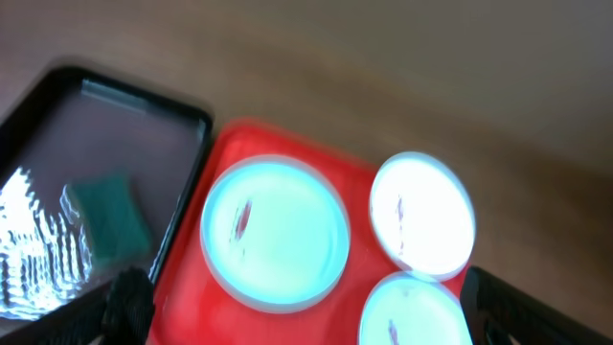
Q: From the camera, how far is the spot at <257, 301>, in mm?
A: 335 mm
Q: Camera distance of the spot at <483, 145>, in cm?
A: 65.0 cm
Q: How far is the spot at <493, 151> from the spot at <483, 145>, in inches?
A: 1.1 in
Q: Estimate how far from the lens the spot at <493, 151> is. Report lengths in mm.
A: 654 mm
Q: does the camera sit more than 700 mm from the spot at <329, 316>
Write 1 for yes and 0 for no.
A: 0
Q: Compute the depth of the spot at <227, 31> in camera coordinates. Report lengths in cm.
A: 52.4 cm
